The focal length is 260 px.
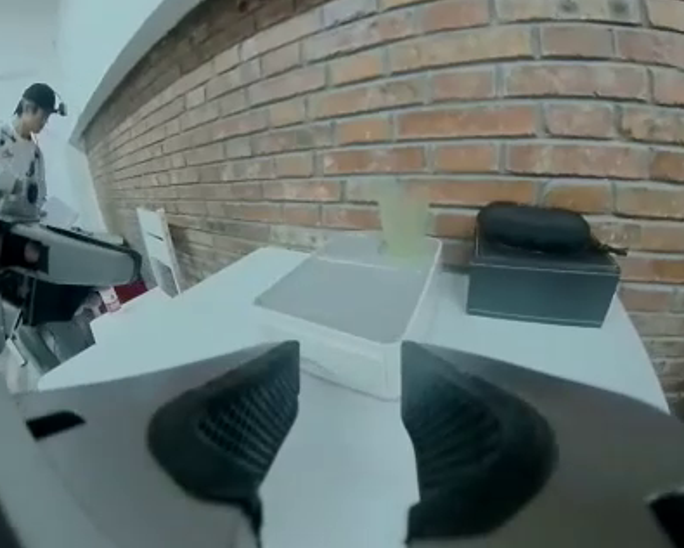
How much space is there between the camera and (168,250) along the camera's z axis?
0.932 m

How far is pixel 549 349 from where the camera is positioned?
0.932 ft

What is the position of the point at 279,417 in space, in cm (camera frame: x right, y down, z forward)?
(-2.4, 5.6, 9.9)

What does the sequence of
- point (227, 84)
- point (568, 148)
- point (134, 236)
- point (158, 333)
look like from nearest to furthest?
1. point (568, 148)
2. point (158, 333)
3. point (227, 84)
4. point (134, 236)

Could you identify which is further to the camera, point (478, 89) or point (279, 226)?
point (279, 226)

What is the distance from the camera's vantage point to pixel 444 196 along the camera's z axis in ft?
1.376

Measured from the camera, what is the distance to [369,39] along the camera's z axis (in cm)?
33.2

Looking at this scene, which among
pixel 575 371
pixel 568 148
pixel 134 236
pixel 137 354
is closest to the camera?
pixel 575 371

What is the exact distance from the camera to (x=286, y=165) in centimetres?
55.4

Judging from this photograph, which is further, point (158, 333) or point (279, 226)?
point (279, 226)

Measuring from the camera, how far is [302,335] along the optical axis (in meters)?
0.295

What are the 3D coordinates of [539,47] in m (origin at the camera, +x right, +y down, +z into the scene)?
(0.288, -0.309, 0.226)

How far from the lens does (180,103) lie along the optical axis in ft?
2.121

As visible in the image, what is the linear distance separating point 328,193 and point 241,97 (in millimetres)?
335

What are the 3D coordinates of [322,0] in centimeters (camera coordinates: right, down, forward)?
(-4.2, -50.2, 32.3)

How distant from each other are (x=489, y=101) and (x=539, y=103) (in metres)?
0.077

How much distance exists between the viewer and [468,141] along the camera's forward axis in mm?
353

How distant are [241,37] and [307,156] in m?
0.352

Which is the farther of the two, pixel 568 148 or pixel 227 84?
pixel 227 84

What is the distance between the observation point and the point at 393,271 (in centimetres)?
35.9

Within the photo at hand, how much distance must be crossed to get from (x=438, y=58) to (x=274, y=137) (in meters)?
0.389

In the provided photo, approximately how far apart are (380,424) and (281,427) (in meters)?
0.196

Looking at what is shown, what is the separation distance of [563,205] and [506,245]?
5.16 inches
